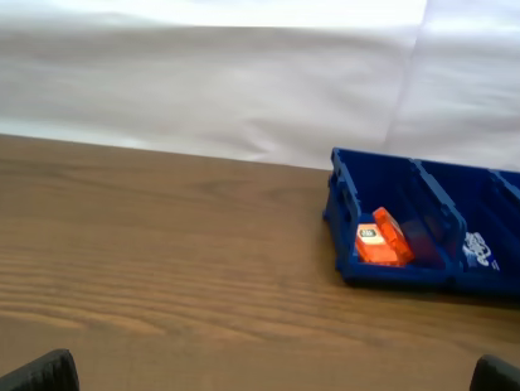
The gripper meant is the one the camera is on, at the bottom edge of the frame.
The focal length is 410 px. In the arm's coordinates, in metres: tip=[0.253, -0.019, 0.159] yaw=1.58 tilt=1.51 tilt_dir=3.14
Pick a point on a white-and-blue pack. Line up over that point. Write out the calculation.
White-and-blue pack: at (476, 247)
Going straight down, the gripper lands: below the image
Error right in the image ≈ 0.223 m
Error up in the image ≈ 0.304 m
Image right, in the arm's axes = (cos(yaw), sin(yaw)) = (cos(1.58), sin(1.58)) = (-0.009, 1.000)
Image up, in the arm's axes = (-sin(yaw), cos(yaw)) = (-1.000, -0.009)
Move = error right × image right + error up × image up = 0.223 × (-0.009, 1.000) + 0.304 × (-1.000, -0.009) = (-0.306, 0.220) m
New position = tip + move = (0.253, -0.019) + (-0.306, 0.220) = (-0.053, 0.201) m
Length of the move = √((-0.306)² + 0.220²) = 0.377 m
Lined up before the move (within 0.02 m)? 0.377 ≥ 0.02, so no
